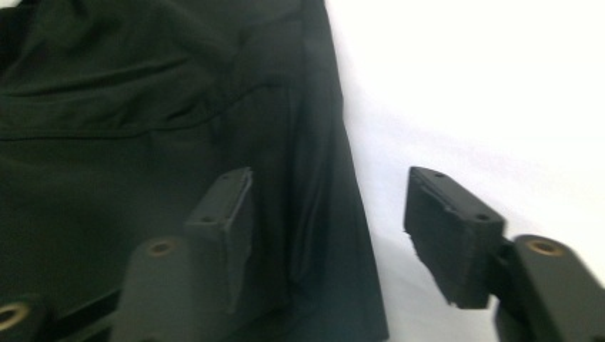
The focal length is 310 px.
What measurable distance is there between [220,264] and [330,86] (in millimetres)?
141

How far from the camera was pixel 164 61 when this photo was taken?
224 mm

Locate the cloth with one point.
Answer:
(144, 107)

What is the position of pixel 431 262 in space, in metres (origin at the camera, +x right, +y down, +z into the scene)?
(0.036, 0.026, 0.086)

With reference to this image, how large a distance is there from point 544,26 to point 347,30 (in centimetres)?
12.7

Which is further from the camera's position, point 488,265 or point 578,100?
point 578,100

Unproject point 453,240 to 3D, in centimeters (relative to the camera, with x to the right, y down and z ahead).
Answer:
(3.7, 1.7, 7.5)

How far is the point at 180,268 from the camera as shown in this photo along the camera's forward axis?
6.3cm

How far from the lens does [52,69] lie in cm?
24.0

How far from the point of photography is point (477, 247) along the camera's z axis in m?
0.069

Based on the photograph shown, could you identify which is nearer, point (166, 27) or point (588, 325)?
point (588, 325)

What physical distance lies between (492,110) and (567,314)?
150 millimetres

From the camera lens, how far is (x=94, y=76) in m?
0.231

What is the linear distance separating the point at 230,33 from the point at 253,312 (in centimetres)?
18.4

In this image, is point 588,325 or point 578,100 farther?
point 578,100

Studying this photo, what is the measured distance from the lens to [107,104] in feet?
0.702

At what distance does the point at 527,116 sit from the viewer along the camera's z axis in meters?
0.169

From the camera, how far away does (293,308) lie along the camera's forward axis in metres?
0.161
